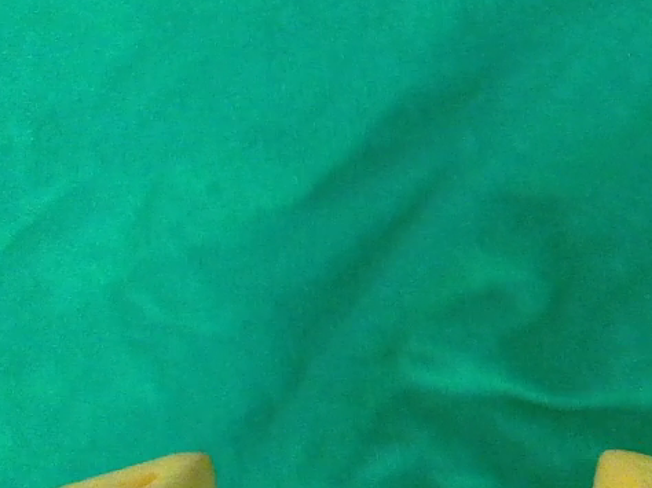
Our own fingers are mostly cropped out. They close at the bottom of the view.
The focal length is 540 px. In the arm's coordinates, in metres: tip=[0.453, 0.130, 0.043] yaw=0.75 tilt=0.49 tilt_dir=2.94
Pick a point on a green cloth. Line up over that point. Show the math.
Green cloth: at (406, 231)
Spot straight below the gripper: (435, 431)
Offset right in the image ≈ -0.006 m
Offset up in the image ≈ 0.043 m
Image right, in the arm's axes = (cos(yaw), sin(yaw)) = (cos(0.75), sin(0.75)) = (0.732, 0.682)
Image up, in the arm's axes = (-sin(yaw), cos(yaw)) = (-0.682, 0.732)
Move = offset right * image right + offset up * image up = -0.006 * (0.732, 0.682) + 0.043 * (-0.682, 0.732) = (-0.034, 0.027) m
Target = tip + move = (0.453, 0.130) + (-0.034, 0.027) = (0.419, 0.157) m
Distance to move = sqrt((-0.034)^2 + 0.027^2) = 0.043 m
Lined up to begin with (within 0.02 m)? 0.043 >= 0.02, so no
